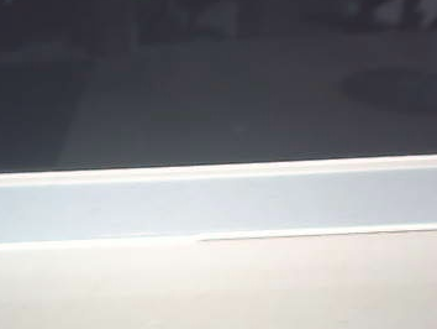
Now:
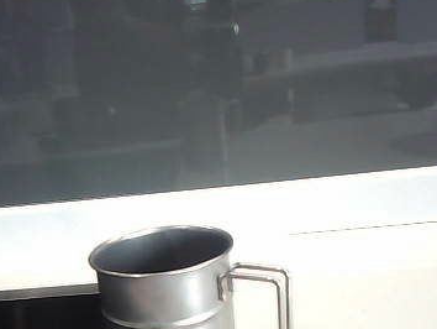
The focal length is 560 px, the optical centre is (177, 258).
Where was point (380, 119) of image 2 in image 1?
[340, 85]
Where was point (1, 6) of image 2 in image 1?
out of view
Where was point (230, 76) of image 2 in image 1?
[127, 2]
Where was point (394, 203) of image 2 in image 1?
[346, 203]
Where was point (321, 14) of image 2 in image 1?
out of view
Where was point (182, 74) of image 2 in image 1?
out of view
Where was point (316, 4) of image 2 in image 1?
out of view
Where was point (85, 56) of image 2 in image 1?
out of view
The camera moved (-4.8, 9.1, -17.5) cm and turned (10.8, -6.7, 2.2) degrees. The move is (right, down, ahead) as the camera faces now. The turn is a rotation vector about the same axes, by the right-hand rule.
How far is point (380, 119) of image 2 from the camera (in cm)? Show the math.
In image 1: (340, 85)
Lens distortion: small
Corrected for the turn = (340, 85) rotated by (-10.8, 6.7, -2.2) degrees = (401, 184)
Parallax in y = 184 - 119 = 65 px
Pixels from centre = 184 - 258 = -74 px
Depth = (focal length · move down - pixels from centre · move ahead) / parallax = (560 · 9.1 - (-74) · (-17.5)) / 65 = (5096 - 1295) / 65 = 3801 / 65 = 58.5 cm
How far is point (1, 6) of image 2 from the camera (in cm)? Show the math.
In image 1: out of view, so can't triangulate
Depth ≈ 56.8 cm
